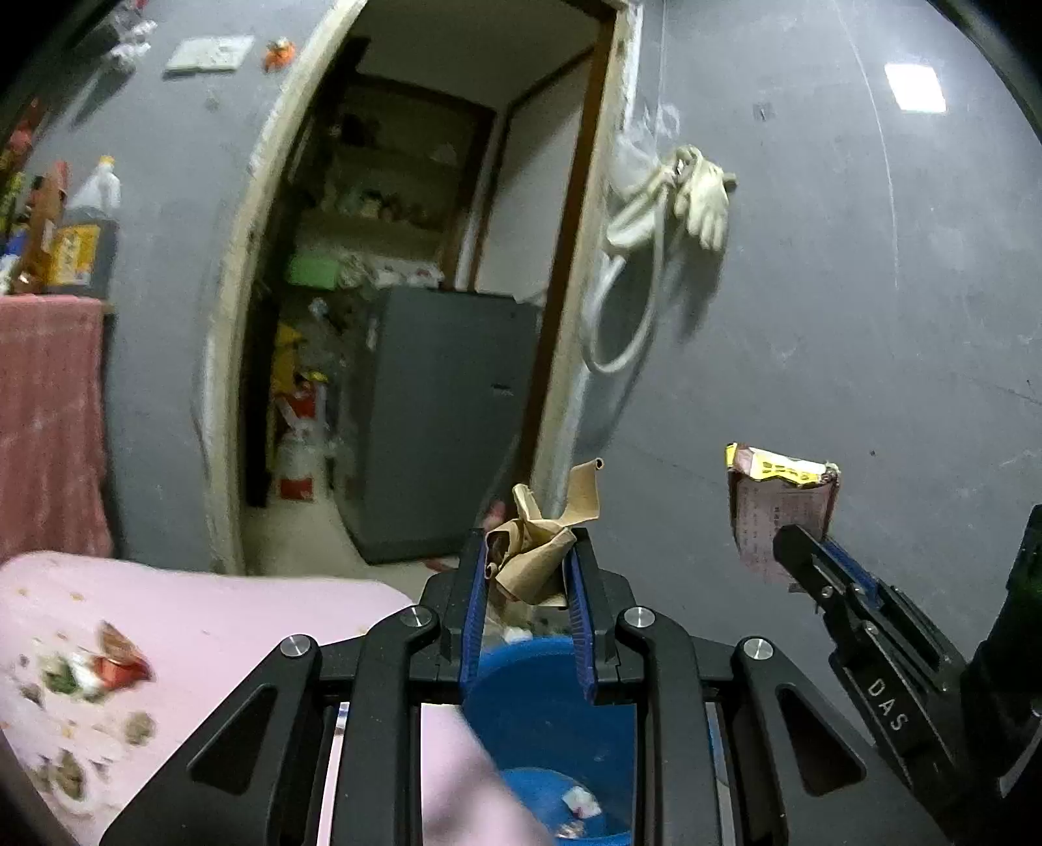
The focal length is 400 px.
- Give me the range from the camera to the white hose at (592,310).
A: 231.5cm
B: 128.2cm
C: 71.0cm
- C
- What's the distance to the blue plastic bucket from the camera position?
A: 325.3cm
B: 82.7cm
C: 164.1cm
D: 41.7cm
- D
